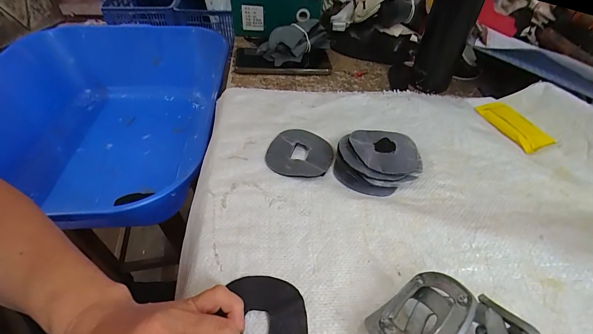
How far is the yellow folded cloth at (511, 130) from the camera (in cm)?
43.0
